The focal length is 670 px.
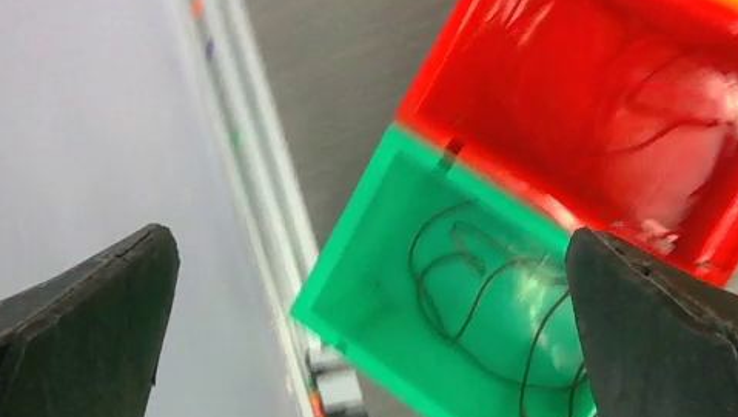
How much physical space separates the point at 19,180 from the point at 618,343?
0.325m

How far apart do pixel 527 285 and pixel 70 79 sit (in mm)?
297

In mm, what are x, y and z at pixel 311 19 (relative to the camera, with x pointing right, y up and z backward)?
(-37, 124, -429)

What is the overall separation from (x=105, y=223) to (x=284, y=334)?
0.518 ft

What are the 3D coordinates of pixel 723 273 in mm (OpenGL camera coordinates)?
(173, -31, -320)

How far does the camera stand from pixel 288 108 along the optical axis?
443 millimetres

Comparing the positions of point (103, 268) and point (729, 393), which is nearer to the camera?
point (729, 393)

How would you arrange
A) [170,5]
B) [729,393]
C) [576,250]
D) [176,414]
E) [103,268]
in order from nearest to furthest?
[729,393]
[103,268]
[576,250]
[176,414]
[170,5]

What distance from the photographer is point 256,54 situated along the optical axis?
44.7cm

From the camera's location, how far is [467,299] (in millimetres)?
405

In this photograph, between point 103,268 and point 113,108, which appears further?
point 113,108

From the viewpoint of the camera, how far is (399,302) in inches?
16.17

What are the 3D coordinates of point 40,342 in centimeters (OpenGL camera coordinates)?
(-4.3, -1.7, -9.0)

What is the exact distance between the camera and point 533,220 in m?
0.312

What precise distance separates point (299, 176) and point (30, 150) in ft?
0.527

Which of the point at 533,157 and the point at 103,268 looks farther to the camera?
the point at 533,157

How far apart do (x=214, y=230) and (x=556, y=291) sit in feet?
0.788

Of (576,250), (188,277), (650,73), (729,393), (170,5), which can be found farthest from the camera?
(170,5)

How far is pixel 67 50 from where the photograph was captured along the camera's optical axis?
400mm

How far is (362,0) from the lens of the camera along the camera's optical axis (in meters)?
0.415

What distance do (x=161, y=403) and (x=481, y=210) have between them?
0.219m

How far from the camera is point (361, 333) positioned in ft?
1.196

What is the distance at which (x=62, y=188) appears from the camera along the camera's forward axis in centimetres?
37.4
